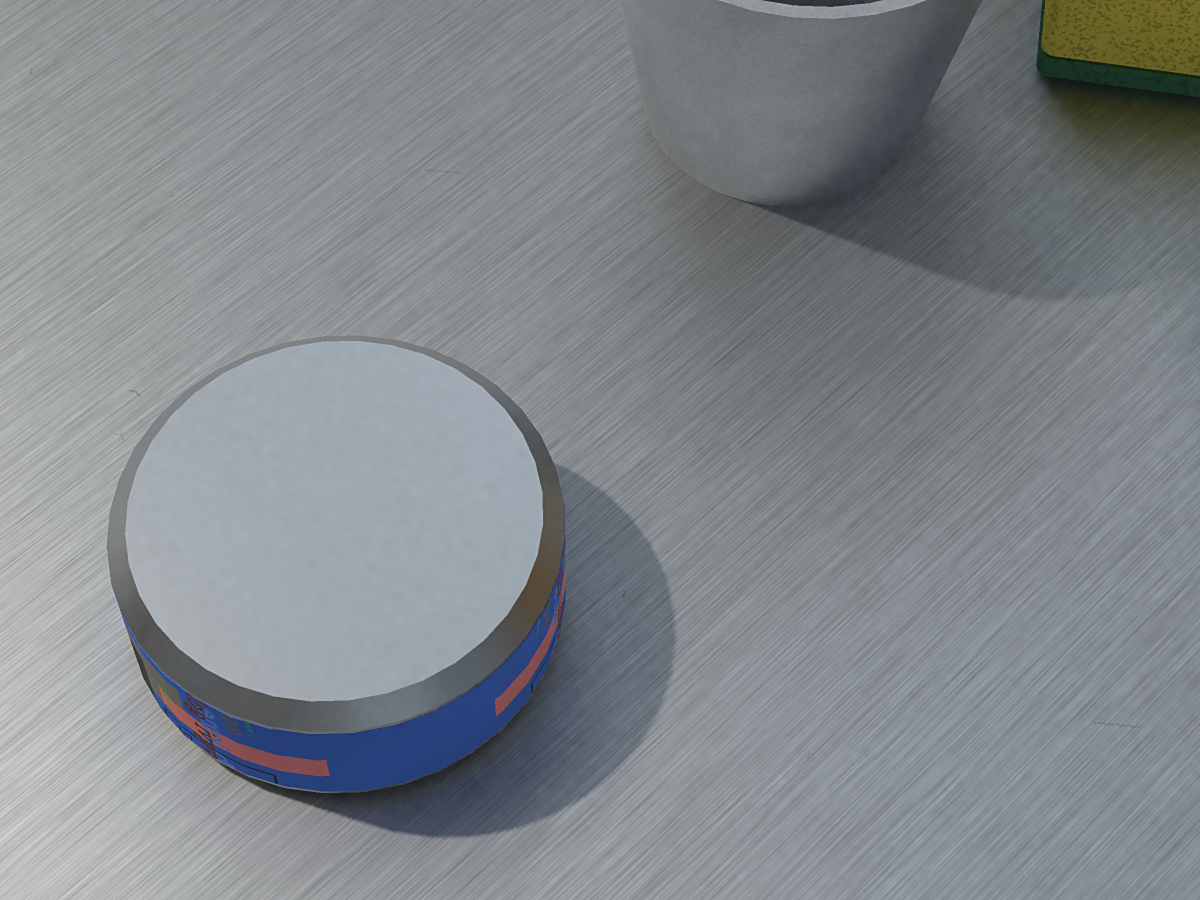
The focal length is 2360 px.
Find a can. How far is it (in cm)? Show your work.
Pixel: (340, 562)
Edges: (336, 336), (336, 792)
Size in pixels = 792 - 336 = 456 px
True size ≈ 8.7 cm
Depth = focal length × true size / size in pixels = 2360 × 8.7 / 456 = 45.0 cm
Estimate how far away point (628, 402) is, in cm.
49.1
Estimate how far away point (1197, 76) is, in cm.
53.2
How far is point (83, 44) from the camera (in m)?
0.540
